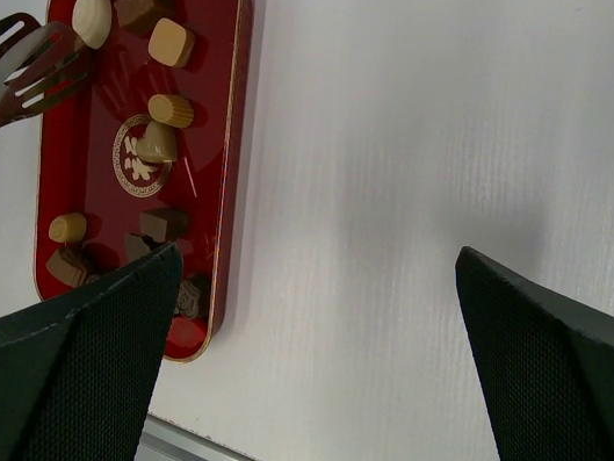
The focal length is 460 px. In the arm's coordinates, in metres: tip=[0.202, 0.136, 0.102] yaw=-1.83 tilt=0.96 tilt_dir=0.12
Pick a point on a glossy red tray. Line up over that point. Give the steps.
Glossy red tray: at (89, 178)
Going straight down, the gripper lands at: (401, 236)
Error right in the picture ≈ -0.230 m
Error up in the picture ≈ 0.032 m
Picture right, in the arm's axes = (cos(yaw), sin(yaw)) = (cos(-1.83), sin(-1.83)) = (-0.256, -0.967)
Picture up, in the arm's axes = (-sin(yaw), cos(yaw)) = (0.967, -0.256)
Move = error right × picture right + error up × picture up = -0.230 × (-0.256, -0.967) + 0.032 × (0.967, -0.256) = (0.090, 0.214) m
New position = tip + move = (0.202, 0.136) + (0.090, 0.214) = (0.292, 0.350) m
Distance to move = √(0.090² + 0.214²) = 0.232 m
Already lined up (within 0.02 m)? 0.232 ≥ 0.02, so no
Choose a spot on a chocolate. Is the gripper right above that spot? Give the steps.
Chocolate: at (150, 4)
Going straight down, the gripper lands at: (401, 236)
Error right in the picture ≈ -0.148 m
Error up in the picture ≈ 0.134 m
Picture right, in the arm's axes = (cos(yaw), sin(yaw)) = (cos(-1.83), sin(-1.83)) = (-0.256, -0.967)
Picture up, in the arm's axes = (-sin(yaw), cos(yaw)) = (0.967, -0.256)
Move = error right × picture right + error up × picture up = -0.148 × (-0.256, -0.967) + 0.134 × (0.967, -0.256) = (0.167, 0.109) m
New position = tip + move = (0.202, 0.136) + (0.167, 0.109) = (0.369, 0.245) m
Distance to move = √(0.167² + 0.109²) = 0.199 m
Lined up (within 0.02 m)? 0.199 ≥ 0.02, so no
